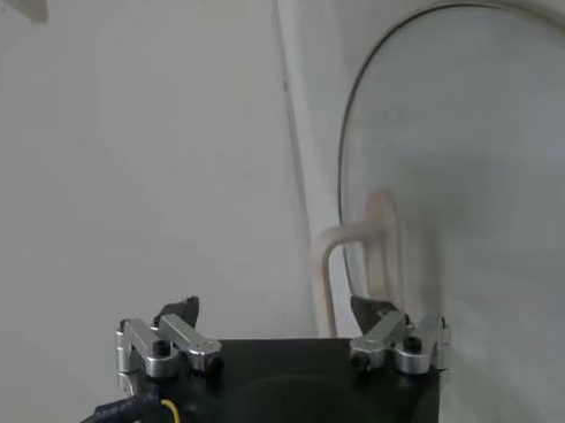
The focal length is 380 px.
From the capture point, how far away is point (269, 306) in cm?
53.1

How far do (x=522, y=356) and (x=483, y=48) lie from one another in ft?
0.425

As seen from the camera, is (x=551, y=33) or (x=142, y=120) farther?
(x=142, y=120)

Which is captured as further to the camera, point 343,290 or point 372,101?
point 343,290

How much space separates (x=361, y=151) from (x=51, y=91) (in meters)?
0.381

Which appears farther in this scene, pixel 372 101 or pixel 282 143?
pixel 282 143

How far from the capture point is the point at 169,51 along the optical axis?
453mm

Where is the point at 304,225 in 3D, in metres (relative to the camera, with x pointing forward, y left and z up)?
(0.519, -0.029, -0.020)

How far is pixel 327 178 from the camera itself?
0.396m

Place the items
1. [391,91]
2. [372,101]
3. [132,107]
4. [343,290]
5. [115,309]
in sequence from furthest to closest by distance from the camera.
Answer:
[115,309] → [132,107] → [343,290] → [372,101] → [391,91]

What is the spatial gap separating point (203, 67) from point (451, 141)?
0.362 metres

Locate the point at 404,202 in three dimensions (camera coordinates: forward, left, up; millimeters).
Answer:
(239, -75, 5)

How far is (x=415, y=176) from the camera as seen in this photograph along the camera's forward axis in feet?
0.725

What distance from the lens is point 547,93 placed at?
13.3 cm

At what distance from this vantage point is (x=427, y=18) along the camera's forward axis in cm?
18.6

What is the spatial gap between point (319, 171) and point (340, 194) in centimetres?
7.5

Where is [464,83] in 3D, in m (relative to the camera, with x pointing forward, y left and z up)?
(0.169, -0.078, 0.055)

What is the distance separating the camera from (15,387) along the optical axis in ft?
1.597

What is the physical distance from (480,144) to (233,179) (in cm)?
35.9

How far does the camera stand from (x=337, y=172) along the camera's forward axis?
1.107 ft

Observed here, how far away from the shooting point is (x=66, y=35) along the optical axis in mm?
428

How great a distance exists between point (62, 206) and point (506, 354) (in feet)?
1.573

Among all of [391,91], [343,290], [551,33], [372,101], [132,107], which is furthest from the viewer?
[132,107]
